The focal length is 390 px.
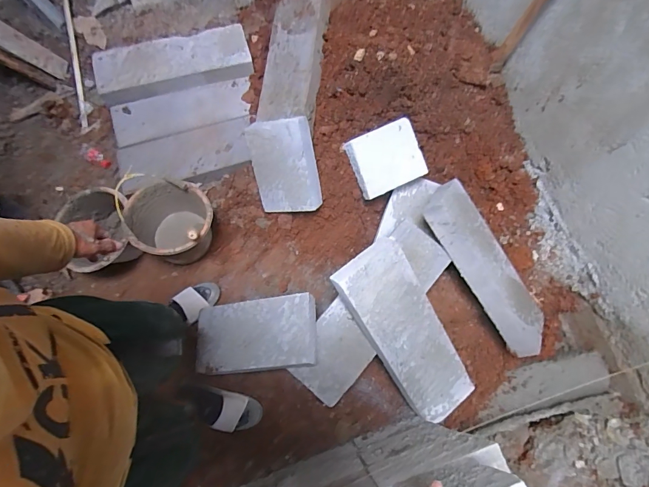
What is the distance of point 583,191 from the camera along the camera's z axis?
4.104 feet

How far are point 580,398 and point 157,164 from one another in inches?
66.23

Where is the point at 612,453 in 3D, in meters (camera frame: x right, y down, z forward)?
(0.897, 0.655, 1.206)

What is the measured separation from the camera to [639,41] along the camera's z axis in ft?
3.173

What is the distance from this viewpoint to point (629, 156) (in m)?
1.067

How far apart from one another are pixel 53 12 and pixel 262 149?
126.9cm

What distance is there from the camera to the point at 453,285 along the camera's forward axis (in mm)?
1359

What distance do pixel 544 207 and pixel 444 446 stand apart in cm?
98.1

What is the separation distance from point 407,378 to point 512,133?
3.188 feet

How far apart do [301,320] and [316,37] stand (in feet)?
3.230

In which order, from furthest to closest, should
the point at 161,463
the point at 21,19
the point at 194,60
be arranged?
the point at 21,19 → the point at 194,60 → the point at 161,463

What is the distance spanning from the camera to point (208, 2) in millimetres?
1820

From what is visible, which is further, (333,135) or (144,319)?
(333,135)

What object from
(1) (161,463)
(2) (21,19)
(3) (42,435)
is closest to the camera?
(3) (42,435)

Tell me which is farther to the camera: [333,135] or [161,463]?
[333,135]

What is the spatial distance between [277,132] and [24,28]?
1360 millimetres

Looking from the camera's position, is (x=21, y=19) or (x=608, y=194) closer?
(x=608, y=194)

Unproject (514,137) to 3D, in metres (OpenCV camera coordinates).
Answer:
(0.703, -0.392, 1.431)

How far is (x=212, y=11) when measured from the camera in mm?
1821

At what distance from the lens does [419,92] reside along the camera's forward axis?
4.102ft

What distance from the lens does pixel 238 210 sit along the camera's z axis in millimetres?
1424

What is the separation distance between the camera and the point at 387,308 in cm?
105.8

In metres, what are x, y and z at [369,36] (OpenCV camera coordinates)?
(0.154, -0.711, 1.331)
